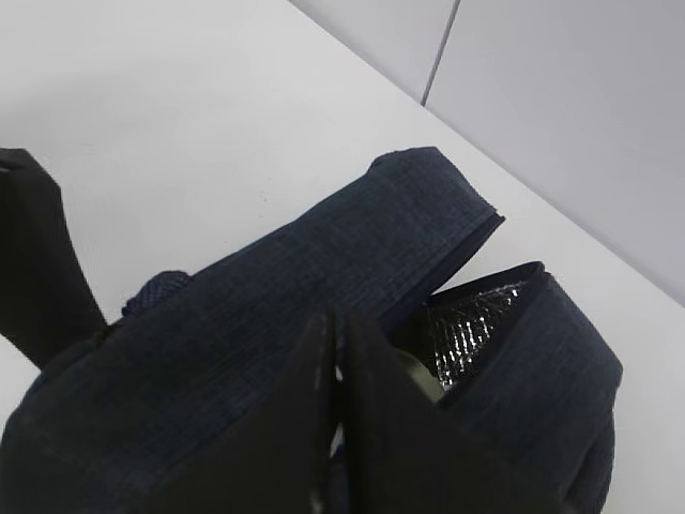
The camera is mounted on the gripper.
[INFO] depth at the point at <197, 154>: 48.7 cm
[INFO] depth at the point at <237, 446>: 7.0 cm
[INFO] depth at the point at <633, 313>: 43.6 cm
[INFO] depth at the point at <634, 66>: 40.3 cm
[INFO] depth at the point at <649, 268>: 46.2 cm
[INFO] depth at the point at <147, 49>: 58.2 cm
